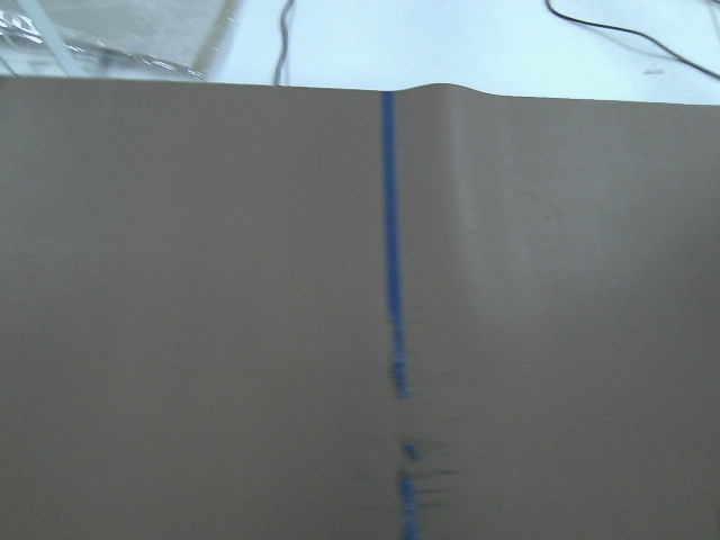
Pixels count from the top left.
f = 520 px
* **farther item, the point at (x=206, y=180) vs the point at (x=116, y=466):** The point at (x=206, y=180).
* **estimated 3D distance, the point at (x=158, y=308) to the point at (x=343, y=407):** 15 cm.
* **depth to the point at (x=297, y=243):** 40 cm.
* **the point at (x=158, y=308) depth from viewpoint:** 37 cm.
